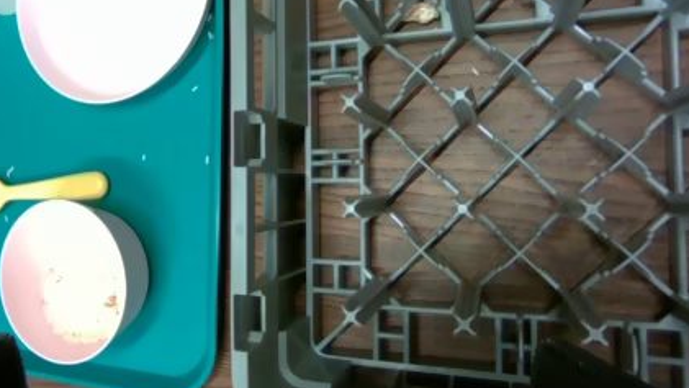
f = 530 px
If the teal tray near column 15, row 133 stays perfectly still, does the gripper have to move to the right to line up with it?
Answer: no
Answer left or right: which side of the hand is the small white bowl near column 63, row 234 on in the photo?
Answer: left
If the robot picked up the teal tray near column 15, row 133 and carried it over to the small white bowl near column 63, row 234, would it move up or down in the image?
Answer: down
